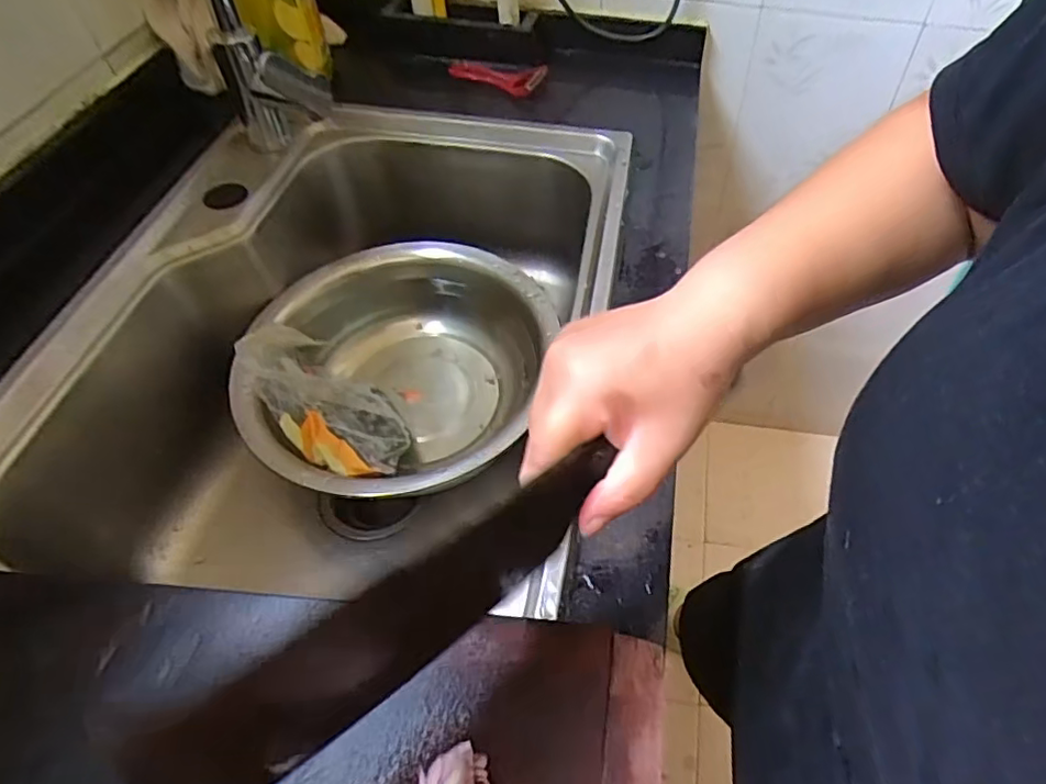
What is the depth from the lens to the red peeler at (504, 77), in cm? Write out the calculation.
Edge pixels: (447, 69), (547, 75)
Physical span parallel to the image plane ≈ 12.1 cm
Span in pixels = √((547 - 447)² + (75 - 69)²) = 100 px
Focal length ≈ 640 px
Distance from the camera = focal length × physical span / span in pixels = 640 × 12.1 / 100 = 77.4 cm
